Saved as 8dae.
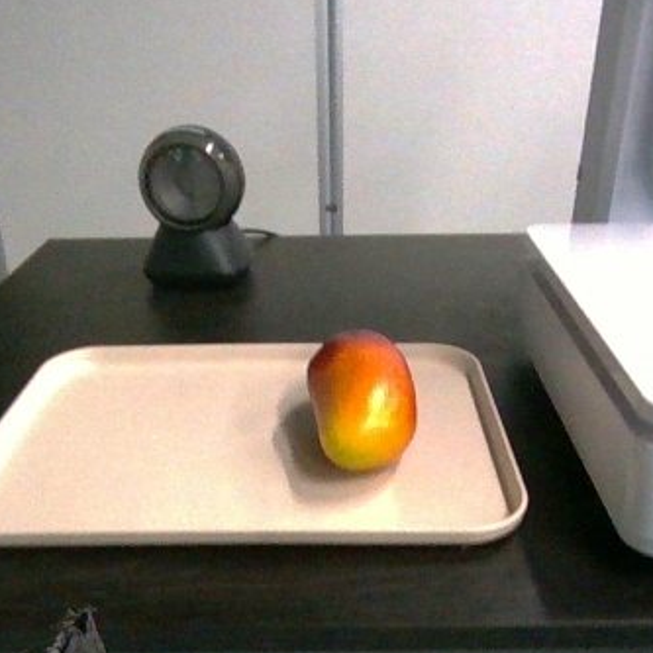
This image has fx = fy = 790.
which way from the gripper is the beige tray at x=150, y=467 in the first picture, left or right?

Left

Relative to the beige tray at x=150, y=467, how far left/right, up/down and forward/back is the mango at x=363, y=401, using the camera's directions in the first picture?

0.122 metres right / 0.037 metres up / 0.032 metres back

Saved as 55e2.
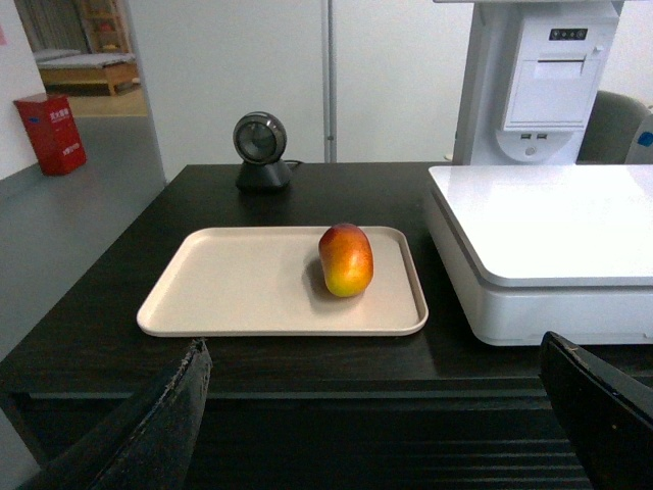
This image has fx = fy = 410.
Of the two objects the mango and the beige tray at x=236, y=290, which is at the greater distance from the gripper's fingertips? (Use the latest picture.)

The beige tray

